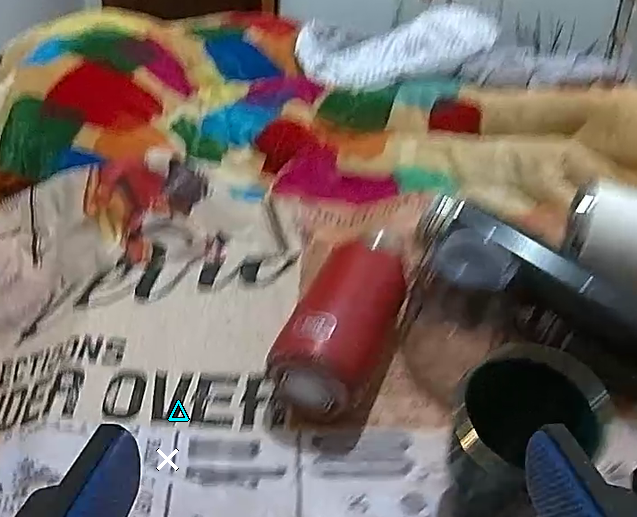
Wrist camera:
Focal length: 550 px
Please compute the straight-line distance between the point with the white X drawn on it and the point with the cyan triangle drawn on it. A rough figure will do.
roughly 4 centimetres

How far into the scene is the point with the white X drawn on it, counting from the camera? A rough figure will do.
roughly 30 centimetres

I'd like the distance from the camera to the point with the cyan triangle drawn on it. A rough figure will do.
roughly 33 centimetres

